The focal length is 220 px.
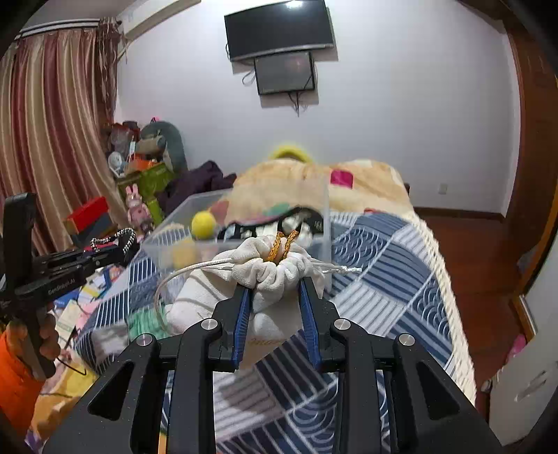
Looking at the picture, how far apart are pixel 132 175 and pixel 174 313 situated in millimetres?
1703

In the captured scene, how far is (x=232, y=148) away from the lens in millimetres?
1618

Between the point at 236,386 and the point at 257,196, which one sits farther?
the point at 257,196

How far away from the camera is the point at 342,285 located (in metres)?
0.23

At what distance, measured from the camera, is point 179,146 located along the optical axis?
1588 mm

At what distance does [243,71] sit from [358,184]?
1249 millimetres

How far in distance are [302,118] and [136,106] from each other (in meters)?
1.60

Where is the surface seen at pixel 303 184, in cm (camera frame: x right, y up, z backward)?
(4.9, 7.4, -33.2)

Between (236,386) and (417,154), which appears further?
(417,154)

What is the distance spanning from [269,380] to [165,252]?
19.6 cm

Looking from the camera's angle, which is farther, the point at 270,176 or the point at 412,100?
the point at 412,100

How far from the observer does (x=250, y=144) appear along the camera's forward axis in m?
1.57

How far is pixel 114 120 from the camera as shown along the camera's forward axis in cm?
153.4

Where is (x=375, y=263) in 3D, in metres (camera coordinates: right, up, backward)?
(0.125, -0.039, -0.241)

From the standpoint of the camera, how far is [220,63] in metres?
1.24

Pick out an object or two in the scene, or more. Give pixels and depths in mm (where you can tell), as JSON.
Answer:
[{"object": "dark TV", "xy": [279, 29]}, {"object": "bed", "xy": [383, 251], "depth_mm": 246}, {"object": "orange cord", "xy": [274, 251]}, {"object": "cream drawstring pouch", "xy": [272, 269], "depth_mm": 105}, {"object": "yellow pom-pom ball", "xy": [203, 224], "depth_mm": 362}, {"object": "clear plastic bin", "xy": [153, 240]}]

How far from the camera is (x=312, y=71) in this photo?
3.628 ft

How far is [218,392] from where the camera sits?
0.15 meters
